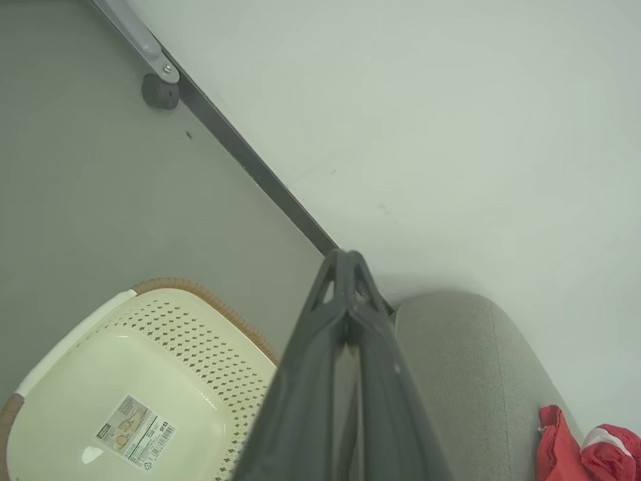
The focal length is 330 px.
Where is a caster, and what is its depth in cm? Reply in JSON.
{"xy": [159, 92], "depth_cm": 59.3}
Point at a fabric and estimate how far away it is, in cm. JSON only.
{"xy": [615, 459], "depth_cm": 49.7}
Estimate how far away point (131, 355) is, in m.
0.453
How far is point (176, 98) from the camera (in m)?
0.621
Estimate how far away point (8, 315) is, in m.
0.363
